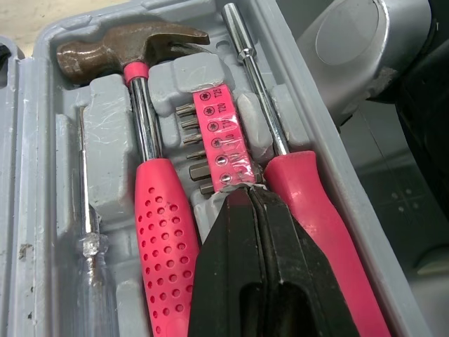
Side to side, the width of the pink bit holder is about 15 mm.
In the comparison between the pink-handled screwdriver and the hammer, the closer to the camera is the pink-handled screwdriver.
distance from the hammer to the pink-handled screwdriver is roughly 82 mm
